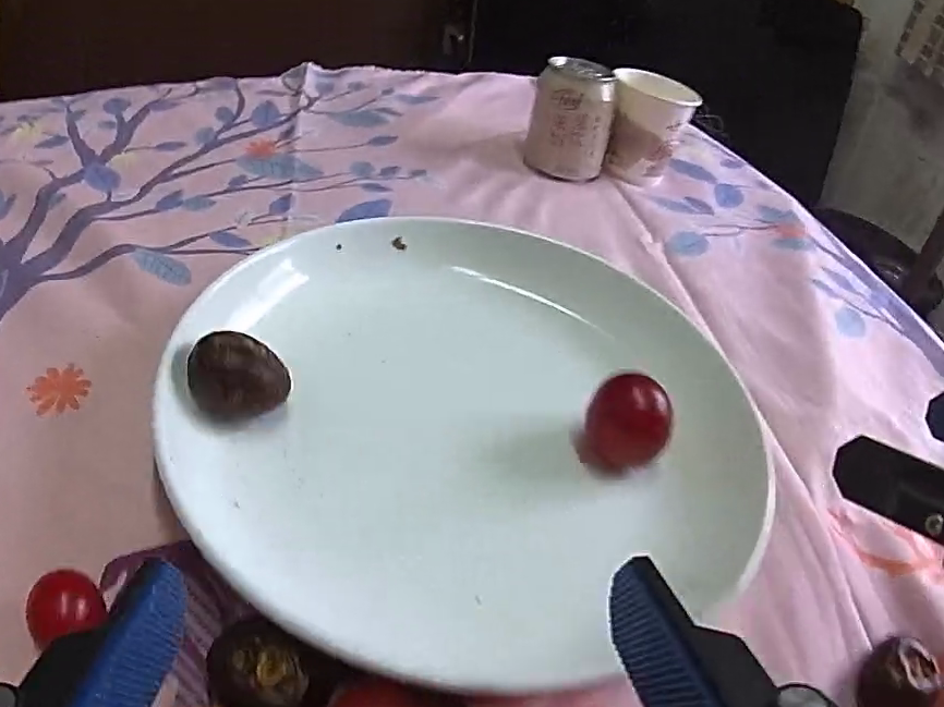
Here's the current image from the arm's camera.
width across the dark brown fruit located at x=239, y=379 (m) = 0.039
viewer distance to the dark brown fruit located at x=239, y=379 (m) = 0.260
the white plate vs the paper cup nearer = white plate
